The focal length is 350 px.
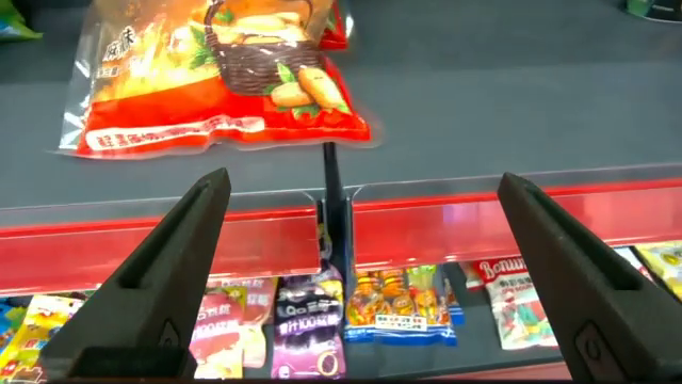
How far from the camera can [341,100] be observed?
208 millimetres

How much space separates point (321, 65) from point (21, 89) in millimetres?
229

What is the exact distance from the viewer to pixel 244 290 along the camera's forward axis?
1.754 feet

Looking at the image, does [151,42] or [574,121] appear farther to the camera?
[574,121]

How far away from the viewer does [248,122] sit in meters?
0.207

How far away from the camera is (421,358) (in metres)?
0.488

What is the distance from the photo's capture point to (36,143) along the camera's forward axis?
21.7cm

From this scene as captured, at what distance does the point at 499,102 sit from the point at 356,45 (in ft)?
0.429

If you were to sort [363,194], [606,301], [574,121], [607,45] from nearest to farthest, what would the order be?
[606,301]
[363,194]
[574,121]
[607,45]

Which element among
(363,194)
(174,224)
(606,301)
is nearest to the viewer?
(606,301)

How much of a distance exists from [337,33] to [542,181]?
0.201 m

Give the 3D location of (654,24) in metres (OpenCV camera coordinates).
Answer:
(0.291, -0.160, 0.325)

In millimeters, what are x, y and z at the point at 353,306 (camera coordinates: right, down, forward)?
(18, 161, 512)

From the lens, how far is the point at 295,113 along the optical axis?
20.8 centimetres

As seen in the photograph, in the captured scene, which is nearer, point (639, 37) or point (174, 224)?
point (174, 224)

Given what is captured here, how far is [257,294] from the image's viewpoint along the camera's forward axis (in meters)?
0.537

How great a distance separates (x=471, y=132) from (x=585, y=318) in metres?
0.155

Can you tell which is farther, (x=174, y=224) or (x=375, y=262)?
(x=375, y=262)

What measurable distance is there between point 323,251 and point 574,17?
34.4cm

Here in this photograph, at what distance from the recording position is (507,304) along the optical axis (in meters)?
0.521

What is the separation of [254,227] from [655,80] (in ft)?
1.010

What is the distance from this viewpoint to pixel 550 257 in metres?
0.096

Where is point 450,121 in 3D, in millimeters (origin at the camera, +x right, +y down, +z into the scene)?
(71, -49, 227)
